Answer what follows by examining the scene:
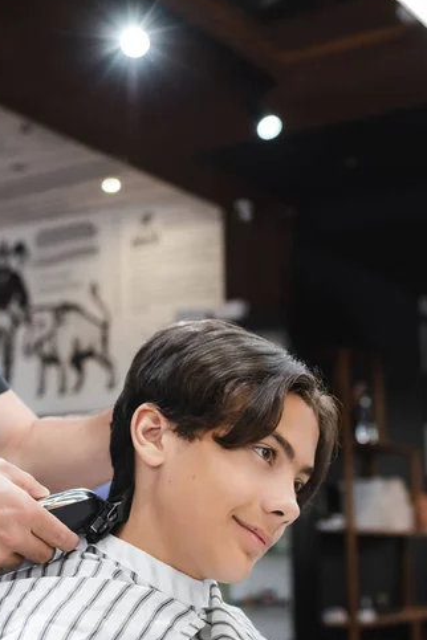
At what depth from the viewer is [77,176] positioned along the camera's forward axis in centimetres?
504

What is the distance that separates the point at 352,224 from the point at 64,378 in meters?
2.00

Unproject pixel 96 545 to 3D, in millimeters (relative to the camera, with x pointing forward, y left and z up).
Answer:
(1307, 159, -306)

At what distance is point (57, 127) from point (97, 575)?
3.49m

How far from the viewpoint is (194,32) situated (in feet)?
13.7

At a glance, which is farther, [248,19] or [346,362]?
[346,362]

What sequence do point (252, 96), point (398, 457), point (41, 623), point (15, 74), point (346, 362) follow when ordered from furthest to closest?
1. point (398, 457)
2. point (346, 362)
3. point (252, 96)
4. point (15, 74)
5. point (41, 623)

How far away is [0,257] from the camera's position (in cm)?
556

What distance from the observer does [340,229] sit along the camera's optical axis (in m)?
5.99

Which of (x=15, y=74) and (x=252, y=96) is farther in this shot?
(x=252, y=96)

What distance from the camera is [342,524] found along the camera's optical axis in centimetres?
584

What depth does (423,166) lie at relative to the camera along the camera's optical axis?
5.32 meters

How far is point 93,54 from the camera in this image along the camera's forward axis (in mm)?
3965

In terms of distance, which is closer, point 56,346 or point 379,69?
point 379,69

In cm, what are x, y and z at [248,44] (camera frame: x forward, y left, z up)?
(442, -16, 125)

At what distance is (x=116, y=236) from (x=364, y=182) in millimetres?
1452

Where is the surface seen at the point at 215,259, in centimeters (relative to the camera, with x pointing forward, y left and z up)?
(544, -1, 34)

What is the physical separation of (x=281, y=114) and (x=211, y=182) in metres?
0.62

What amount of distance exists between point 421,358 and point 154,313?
3.42 meters

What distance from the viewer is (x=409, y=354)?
25.3 ft

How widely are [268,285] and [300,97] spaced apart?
1091mm

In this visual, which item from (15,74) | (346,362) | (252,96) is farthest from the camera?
(346,362)

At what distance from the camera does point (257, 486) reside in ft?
4.10
